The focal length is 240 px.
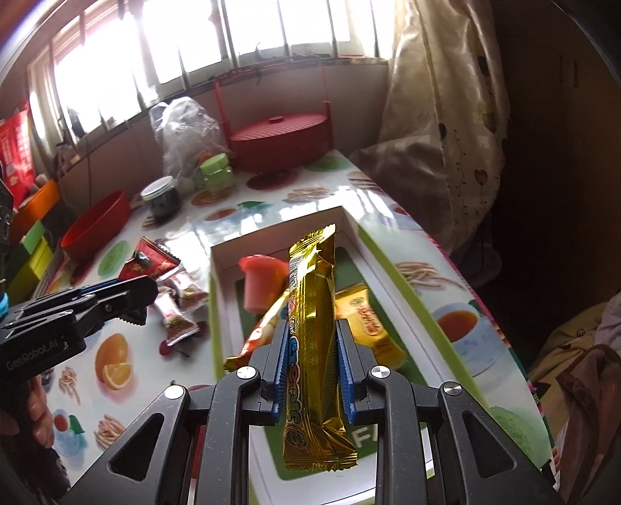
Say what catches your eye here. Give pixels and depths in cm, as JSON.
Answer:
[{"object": "long gold snack bar", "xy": [314, 295], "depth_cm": 11.7}, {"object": "pink jelly cup", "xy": [260, 284], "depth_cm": 19.4}, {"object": "long striped stick snack", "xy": [264, 330], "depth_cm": 16.6}, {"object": "gold packet", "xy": [369, 315], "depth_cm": 16.9}]

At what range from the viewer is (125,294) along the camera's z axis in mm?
107

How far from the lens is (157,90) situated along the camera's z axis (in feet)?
1.405

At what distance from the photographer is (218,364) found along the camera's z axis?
14.7 centimetres

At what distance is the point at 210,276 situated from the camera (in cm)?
20.2

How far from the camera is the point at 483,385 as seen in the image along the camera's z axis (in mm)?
128

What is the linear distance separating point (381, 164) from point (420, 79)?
0.979 feet

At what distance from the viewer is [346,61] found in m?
0.494

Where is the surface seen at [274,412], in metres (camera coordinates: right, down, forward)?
(-0.011, 0.048, 0.066)

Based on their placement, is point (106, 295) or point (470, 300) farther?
point (470, 300)

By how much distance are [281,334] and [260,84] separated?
24.97 inches

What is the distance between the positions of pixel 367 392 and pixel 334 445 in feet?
0.119

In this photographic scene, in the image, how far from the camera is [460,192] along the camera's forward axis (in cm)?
47.8

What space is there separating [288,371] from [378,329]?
85mm

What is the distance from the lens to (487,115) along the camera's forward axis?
359mm

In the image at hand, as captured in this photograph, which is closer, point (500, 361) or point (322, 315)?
point (322, 315)

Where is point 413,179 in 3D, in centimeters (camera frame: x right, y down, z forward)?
(26.1, -21.4, 53.5)

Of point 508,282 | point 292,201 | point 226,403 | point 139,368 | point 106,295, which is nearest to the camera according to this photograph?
point 226,403
